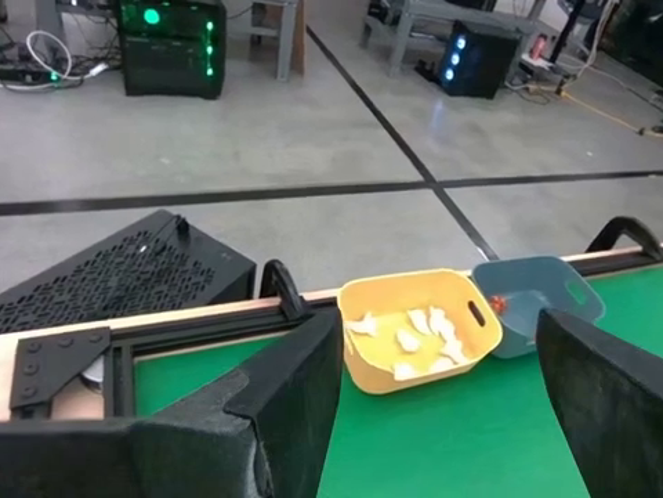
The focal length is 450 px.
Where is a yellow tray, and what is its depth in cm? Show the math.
Position in the image: (387, 295)
Edges: (412, 272), (428, 382)
Span in pixels = sqrt((428 - 412)^2 + (382 - 272)^2) = 111 px
Physical span ≈ 11.6 cm
Depth = focal length * physical span / span in pixels = 450 * 11.6 / 111 = 47.0 cm
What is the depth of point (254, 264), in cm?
85.8
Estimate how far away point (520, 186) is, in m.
2.447
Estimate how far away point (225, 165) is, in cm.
192.0
